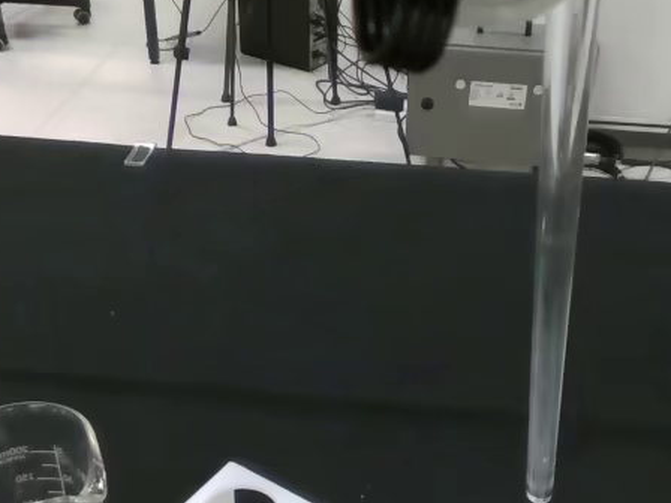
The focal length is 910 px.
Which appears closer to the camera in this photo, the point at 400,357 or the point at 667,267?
the point at 400,357

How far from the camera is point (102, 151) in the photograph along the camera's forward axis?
0.861 meters

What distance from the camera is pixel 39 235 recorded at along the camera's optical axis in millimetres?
729

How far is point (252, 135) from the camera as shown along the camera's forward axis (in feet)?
8.667

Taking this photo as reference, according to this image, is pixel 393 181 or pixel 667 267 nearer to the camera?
pixel 667 267

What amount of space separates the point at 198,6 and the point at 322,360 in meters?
3.197

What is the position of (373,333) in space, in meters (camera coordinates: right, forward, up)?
(0.026, 0.627, -0.056)

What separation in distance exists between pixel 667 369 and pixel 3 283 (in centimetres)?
46.6

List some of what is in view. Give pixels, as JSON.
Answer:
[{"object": "rod", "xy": [551, 268]}]

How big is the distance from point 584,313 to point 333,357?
189mm

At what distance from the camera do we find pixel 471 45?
2.216 meters

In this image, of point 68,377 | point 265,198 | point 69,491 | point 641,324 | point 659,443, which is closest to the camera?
point 69,491

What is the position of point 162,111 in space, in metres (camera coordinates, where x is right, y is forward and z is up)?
(-0.517, 2.768, 0.421)

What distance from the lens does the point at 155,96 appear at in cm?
286.7

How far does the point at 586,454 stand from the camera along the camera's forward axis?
20.89 inches

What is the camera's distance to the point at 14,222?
746mm

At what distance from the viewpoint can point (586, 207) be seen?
788mm

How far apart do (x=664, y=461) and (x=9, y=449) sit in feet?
1.161
